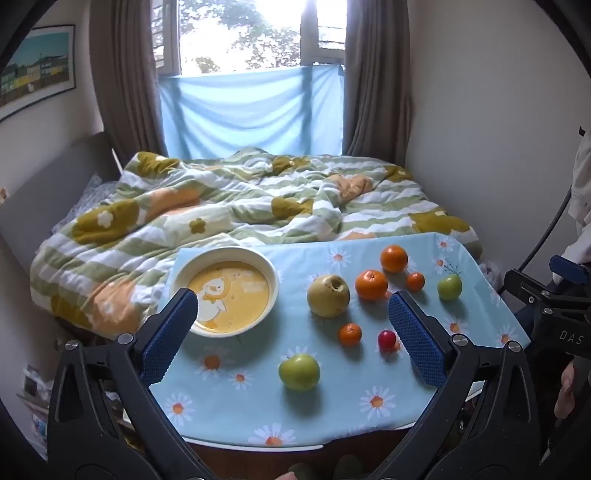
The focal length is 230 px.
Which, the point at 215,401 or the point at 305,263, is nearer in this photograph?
the point at 215,401

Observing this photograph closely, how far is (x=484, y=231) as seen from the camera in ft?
2.483

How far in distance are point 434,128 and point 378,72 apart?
0.503 metres

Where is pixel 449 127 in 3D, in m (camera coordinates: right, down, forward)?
(0.812, -0.513, 0.904)

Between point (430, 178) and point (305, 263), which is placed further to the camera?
point (430, 178)

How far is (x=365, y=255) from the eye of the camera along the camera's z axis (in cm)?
47.6

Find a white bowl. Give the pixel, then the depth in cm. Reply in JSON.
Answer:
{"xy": [225, 253], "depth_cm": 44.8}

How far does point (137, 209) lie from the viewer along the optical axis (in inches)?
30.99

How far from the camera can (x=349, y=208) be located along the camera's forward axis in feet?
3.183

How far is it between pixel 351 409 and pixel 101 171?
173.2cm

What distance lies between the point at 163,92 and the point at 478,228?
2056 millimetres

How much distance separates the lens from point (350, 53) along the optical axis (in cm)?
107.6

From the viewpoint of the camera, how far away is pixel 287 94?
4.517 feet

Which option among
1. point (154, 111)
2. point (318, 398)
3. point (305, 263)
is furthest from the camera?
point (154, 111)

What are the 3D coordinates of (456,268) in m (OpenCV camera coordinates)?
(0.378, 0.100, 0.425)

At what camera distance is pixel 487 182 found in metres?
0.712

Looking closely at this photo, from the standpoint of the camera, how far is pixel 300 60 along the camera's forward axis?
1245 millimetres

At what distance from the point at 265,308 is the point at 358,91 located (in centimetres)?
141.8
